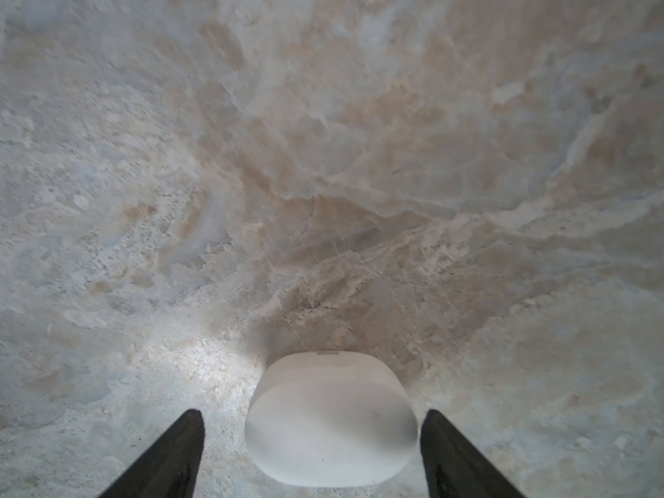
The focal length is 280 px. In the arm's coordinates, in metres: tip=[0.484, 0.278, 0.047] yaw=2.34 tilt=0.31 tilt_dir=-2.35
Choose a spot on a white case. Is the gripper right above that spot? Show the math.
White case: pixel (330, 424)
Where the gripper would land: (309, 422)
Gap right in the picture: about 0.007 m
Gap up in the picture: about 0.002 m
Picture right, in the arm's axes = (cos(yaw), sin(yaw)) = (cos(2.34), sin(2.34)) = (-0.696, 0.718)
Picture up, in the arm's axes = (-sin(yaw), cos(yaw)) = (-0.718, -0.696)
Move = gap right * picture right + gap up * picture up = 0.007 * (-0.696, 0.718) + 0.002 * (-0.718, -0.696) = (-0.006, 0.004) m
Goal = tip + move = (0.484, 0.278) + (-0.006, 0.004) = (0.478, 0.282) m
Length of the move = sqrt((-0.006)^2 + 0.004^2) = 0.007 m
Lined up (within 0.02 m)? 0.007 < 0.02, so yes
